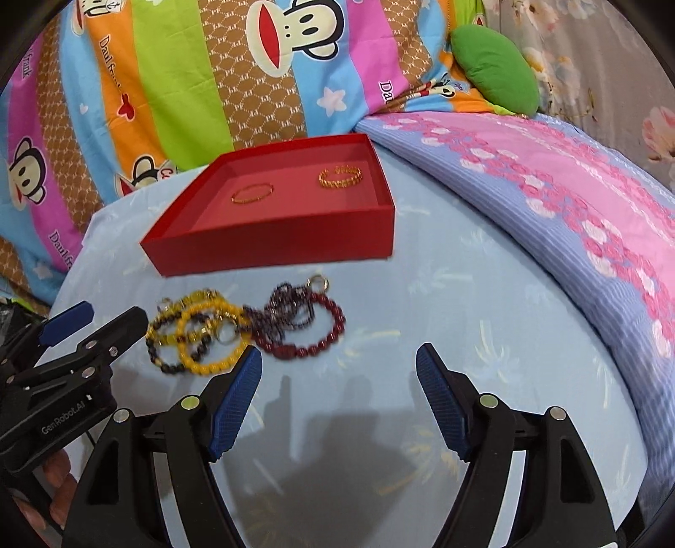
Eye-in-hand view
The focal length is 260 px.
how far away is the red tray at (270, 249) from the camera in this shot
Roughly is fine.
Its depth is about 211mm.
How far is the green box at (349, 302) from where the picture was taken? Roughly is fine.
I don't see the green box anywhere in the frame.
